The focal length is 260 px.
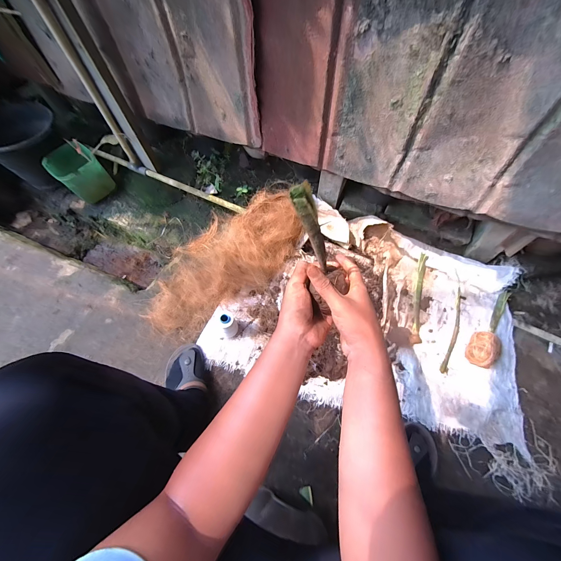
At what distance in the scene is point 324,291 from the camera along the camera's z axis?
342 mm

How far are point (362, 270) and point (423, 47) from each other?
54.9 centimetres

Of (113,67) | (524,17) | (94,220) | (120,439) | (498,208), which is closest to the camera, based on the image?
(120,439)

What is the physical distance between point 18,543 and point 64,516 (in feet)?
0.110

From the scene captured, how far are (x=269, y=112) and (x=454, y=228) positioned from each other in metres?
0.667

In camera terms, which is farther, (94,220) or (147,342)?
(94,220)

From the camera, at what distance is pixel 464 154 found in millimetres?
543

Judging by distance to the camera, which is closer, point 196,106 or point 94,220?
point 196,106

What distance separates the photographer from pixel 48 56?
774mm

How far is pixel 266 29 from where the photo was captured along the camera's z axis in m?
0.514

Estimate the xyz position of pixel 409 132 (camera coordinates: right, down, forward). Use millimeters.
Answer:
(273, -314, 543)

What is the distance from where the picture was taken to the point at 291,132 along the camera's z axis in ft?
2.218

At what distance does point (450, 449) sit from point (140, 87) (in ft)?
4.168

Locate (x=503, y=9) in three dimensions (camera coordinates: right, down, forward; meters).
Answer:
(0.324, -0.395, 0.373)

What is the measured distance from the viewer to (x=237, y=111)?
0.683 meters

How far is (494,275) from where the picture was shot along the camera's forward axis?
0.799 meters

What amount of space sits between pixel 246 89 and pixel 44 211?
1.079 m

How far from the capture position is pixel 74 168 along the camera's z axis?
86.4cm

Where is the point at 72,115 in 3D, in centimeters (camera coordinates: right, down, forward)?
(-84.2, -66.9, 104.1)

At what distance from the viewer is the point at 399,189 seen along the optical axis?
64.3cm

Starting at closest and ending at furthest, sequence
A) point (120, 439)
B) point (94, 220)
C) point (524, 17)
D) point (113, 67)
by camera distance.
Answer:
point (120, 439), point (524, 17), point (113, 67), point (94, 220)

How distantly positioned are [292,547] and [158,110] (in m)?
1.063

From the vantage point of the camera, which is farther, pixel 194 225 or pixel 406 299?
pixel 194 225
